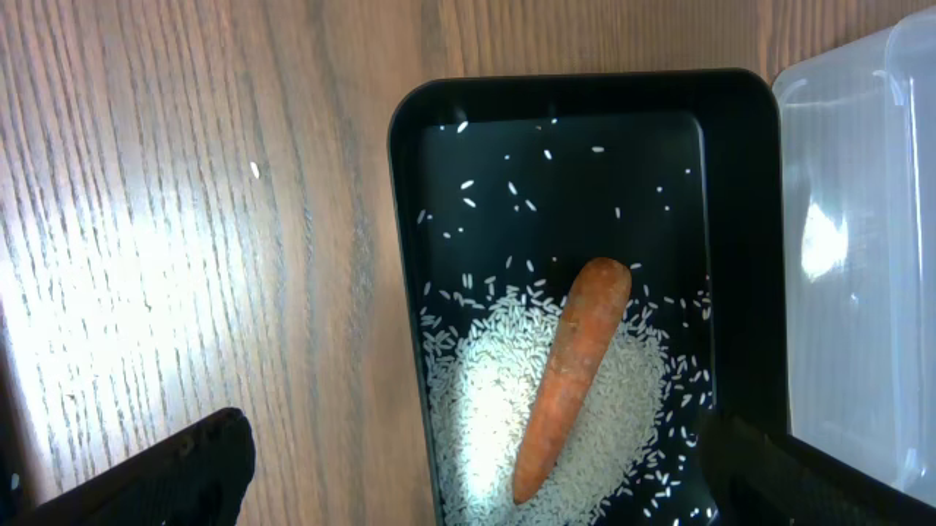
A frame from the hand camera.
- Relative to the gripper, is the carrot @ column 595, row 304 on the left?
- No
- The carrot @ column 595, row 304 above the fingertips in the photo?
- Yes.
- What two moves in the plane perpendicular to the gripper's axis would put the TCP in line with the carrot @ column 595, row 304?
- Shift 0.059 meters right and 0.043 meters down.
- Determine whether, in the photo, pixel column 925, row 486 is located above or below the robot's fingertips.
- In the photo, pixel column 925, row 486 is below the robot's fingertips.
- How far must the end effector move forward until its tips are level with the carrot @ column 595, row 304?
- Around 0.121 meters to go.
